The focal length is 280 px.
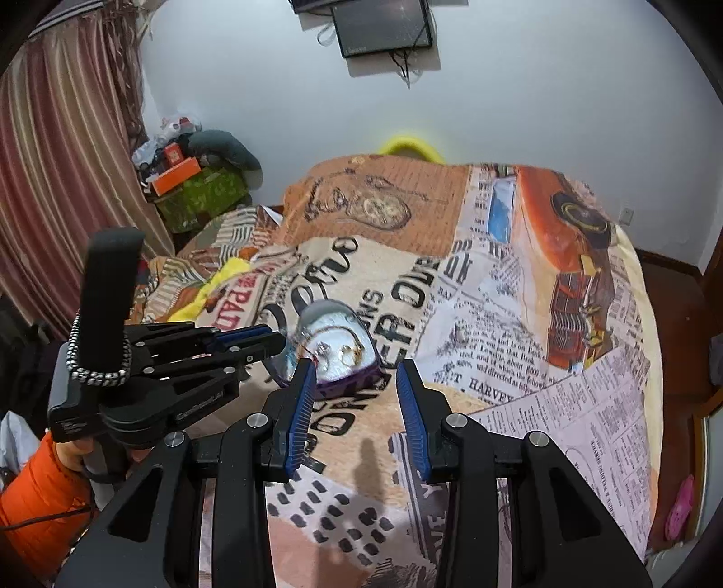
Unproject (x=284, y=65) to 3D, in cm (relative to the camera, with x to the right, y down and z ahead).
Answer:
(-34.2, -118.5, 101.7)

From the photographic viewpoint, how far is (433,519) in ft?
0.460

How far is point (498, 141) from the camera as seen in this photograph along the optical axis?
0.993 meters

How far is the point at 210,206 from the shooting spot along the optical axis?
1.399 m

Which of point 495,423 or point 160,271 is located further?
point 160,271

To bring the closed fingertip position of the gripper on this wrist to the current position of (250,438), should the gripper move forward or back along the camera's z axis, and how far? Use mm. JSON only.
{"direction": "back", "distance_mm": 60}

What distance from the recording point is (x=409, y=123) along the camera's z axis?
109.5cm

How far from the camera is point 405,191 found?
1.947 ft

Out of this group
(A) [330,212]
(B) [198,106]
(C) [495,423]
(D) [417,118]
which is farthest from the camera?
(B) [198,106]

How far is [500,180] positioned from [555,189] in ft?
0.449

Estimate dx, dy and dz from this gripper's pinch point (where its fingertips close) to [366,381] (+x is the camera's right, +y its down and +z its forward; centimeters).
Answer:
(1.2, 4.2, 13.0)

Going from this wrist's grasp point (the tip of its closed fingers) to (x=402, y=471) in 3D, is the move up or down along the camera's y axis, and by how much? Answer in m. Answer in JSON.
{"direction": "down", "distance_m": 0.089}

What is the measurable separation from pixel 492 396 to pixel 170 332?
0.273m

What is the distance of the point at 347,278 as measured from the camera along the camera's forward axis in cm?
37.3

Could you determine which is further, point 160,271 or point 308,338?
point 160,271

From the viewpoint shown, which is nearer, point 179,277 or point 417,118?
point 179,277

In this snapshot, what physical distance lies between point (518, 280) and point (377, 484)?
325 millimetres

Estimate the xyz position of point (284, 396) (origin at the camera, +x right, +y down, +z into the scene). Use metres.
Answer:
(-0.024, 0.035, 0.093)

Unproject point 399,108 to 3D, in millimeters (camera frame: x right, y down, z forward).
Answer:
(216, -875, 1055)

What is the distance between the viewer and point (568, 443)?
0.570 ft

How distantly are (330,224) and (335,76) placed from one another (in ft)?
3.497

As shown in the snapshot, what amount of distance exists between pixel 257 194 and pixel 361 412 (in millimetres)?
1801

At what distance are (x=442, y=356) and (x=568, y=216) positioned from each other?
1.446ft

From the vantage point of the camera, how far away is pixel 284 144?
137.5 cm

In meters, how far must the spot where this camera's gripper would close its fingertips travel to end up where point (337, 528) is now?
0.120

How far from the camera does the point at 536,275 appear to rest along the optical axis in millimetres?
364

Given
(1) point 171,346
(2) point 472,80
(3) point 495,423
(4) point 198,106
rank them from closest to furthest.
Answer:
1. (1) point 171,346
2. (3) point 495,423
3. (2) point 472,80
4. (4) point 198,106
